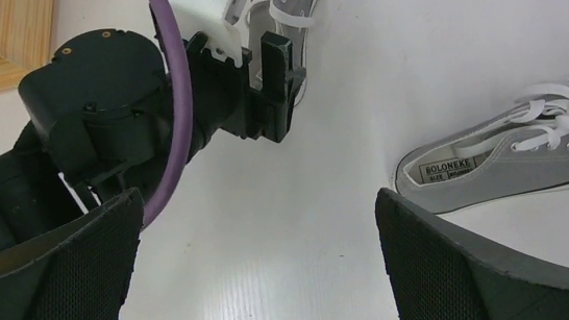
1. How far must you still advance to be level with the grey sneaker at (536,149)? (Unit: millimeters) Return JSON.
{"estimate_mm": 124}
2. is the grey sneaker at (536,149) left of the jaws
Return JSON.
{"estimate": false}
